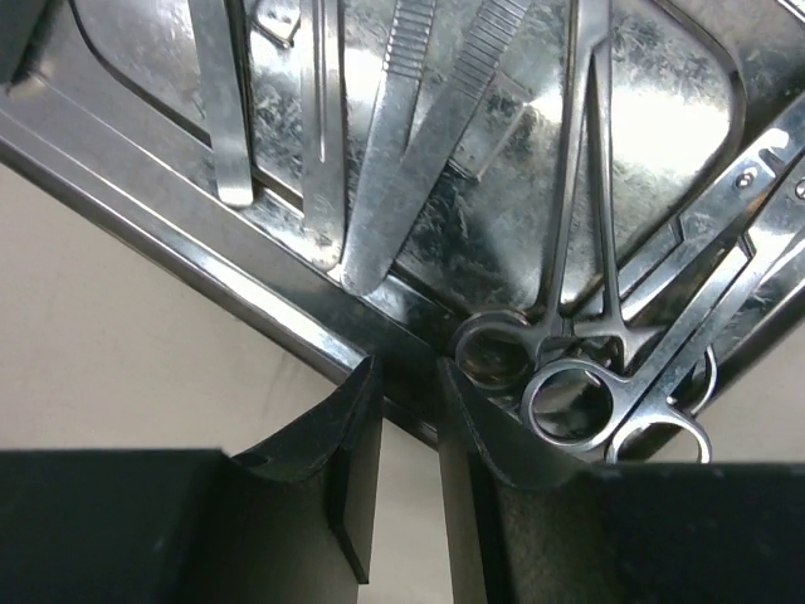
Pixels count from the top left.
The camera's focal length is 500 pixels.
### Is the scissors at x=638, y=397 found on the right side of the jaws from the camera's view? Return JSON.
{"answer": true}

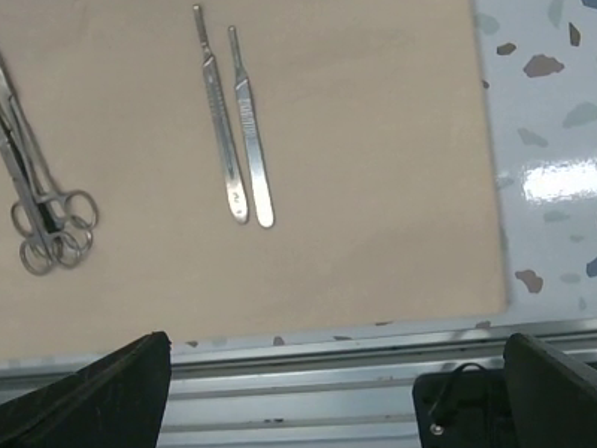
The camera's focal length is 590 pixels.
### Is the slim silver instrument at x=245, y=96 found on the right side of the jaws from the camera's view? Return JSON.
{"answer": false}

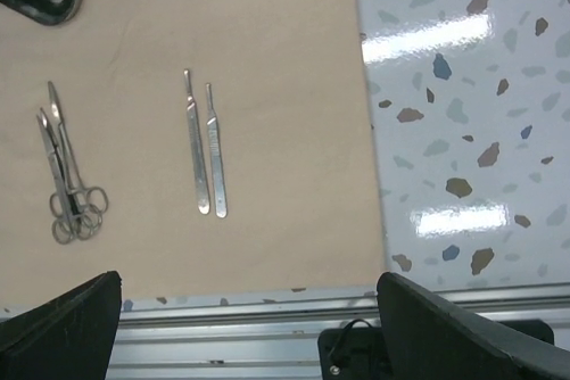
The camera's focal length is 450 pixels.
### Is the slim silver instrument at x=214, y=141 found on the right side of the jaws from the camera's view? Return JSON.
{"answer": false}

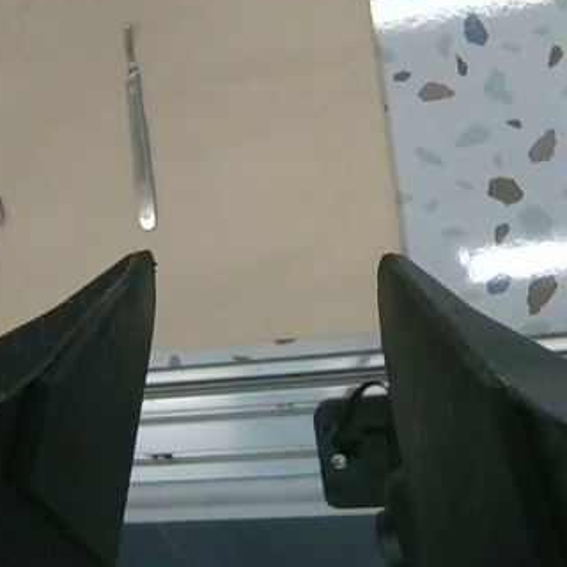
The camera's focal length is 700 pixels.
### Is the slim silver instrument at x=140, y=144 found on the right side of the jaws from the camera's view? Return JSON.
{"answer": false}

